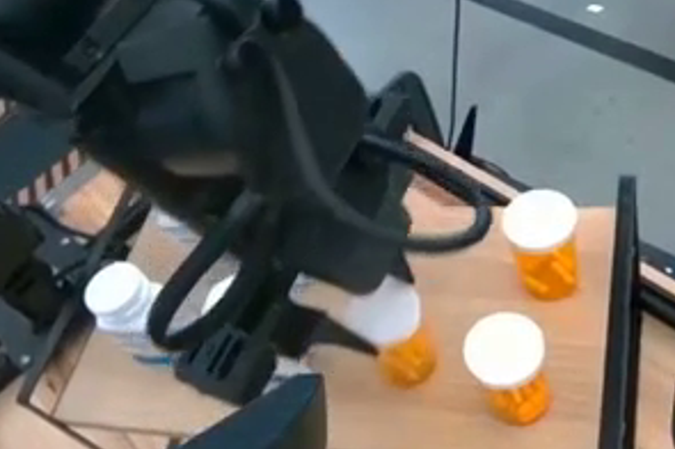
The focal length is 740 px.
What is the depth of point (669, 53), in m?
2.004
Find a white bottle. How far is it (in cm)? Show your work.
Pixel: (120, 294)
Endpoints: (116, 337), (159, 286)
Size in pixels = √((159 - 116)² + (337 - 286)²) = 67 px
True size ≈ 4.3 cm
Depth = focal length · true size / size in pixels = 740 · 4.3 / 67 = 47.5 cm
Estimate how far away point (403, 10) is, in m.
2.400
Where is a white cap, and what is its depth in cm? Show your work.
Pixel: (506, 340)
Endpoints: (465, 350), (543, 350)
Size in pixels = 543 - 465 = 78 px
True size ≈ 4.3 cm
Depth = focal length · true size / size in pixels = 740 · 4.3 / 78 = 40.8 cm
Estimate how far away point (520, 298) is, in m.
0.503
